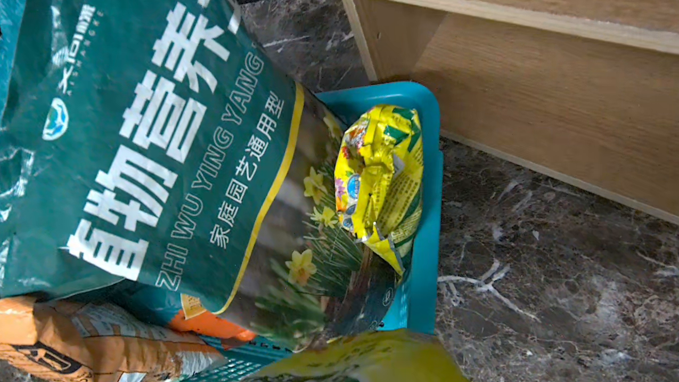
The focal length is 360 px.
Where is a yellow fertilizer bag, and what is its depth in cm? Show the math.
Pixel: (378, 169)
Opposite edges: (376, 253), (380, 105)
Size in pixels = √((380 − 376)² + (253 − 105)²) = 148 px
True size ≈ 9.3 cm
Distance = focal length × true size ÷ size in pixels = 360 × 9.3 ÷ 148 = 22.6 cm
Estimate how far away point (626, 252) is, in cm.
28.7
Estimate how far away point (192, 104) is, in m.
0.180
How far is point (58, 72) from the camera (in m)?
0.162
